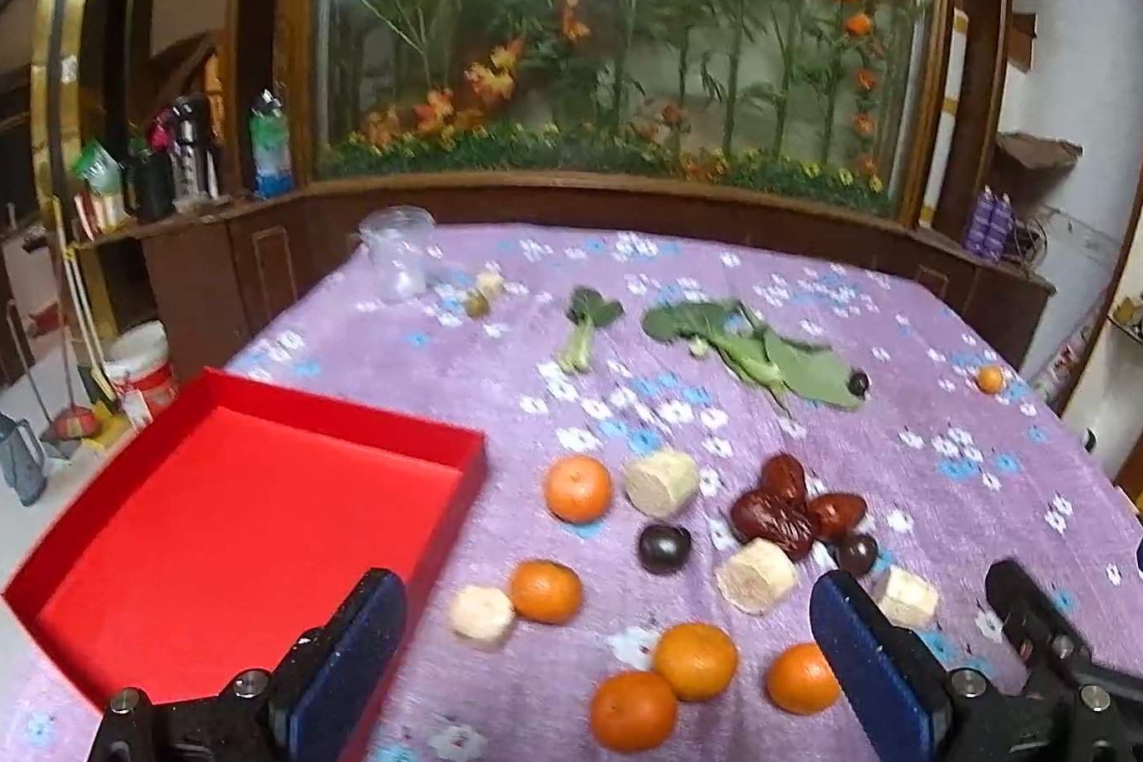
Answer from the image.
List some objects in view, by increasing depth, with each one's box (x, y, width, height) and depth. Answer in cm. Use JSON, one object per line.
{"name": "dark purple round fruit", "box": [836, 534, 43, 44], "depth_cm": 24.6}
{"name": "dark purple round fruit", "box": [637, 524, 55, 50], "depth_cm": 24.7}
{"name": "dried red date", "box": [730, 490, 85, 70], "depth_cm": 26.0}
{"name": "dried red date", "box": [808, 493, 59, 48], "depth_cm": 26.4}
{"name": "dried red date", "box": [759, 453, 47, 57], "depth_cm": 28.9}
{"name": "green leafy vegetable", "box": [642, 298, 220, 112], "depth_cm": 43.0}
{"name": "clear plastic jar", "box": [358, 206, 77, 96], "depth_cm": 45.4}
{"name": "green leafy vegetable", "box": [556, 287, 68, 87], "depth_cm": 47.7}
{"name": "blue bottle", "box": [250, 90, 43, 109], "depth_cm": 100.8}
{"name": "purple bottle", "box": [982, 195, 32, 67], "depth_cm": 113.2}
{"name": "purple bottle", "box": [963, 186, 33, 69], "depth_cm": 115.2}

